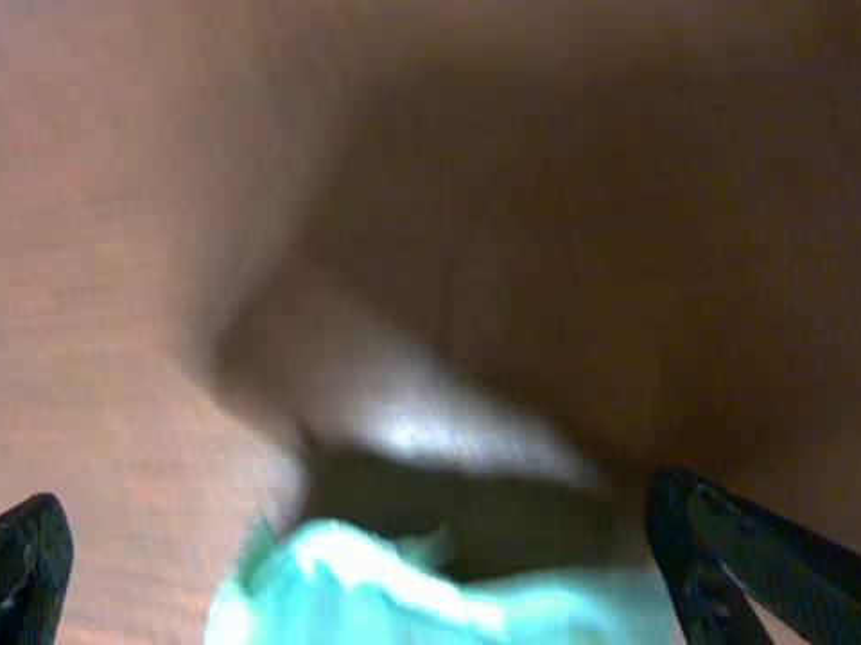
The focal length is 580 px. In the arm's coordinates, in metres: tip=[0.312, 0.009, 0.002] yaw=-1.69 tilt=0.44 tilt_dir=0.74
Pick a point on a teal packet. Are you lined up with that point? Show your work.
Teal packet: pixel (336, 588)
Spot straight below the gripper: (378, 489)
Offset right in the image ≈ -0.005 m
Offset up in the image ≈ -0.016 m
Image right, in the arm's axes = (cos(yaw), sin(yaw)) = (cos(-1.69), sin(-1.69)) = (-0.119, -0.993)
Image up, in the arm's axes = (-sin(yaw), cos(yaw)) = (0.993, -0.119)
Move = offset right * image right + offset up * image up = -0.005 * (-0.119, -0.993) + (-0.016) * (0.993, -0.119) = (-0.015, 0.007) m
New position = tip + move = (0.312, 0.009) + (-0.015, 0.007) = (0.297, 0.016) m
Length of the move = sqrt((-0.015)^2 + 0.007^2) = 0.017 m
Lined up (within 0.02 m)? 0.017 < 0.02, so yes
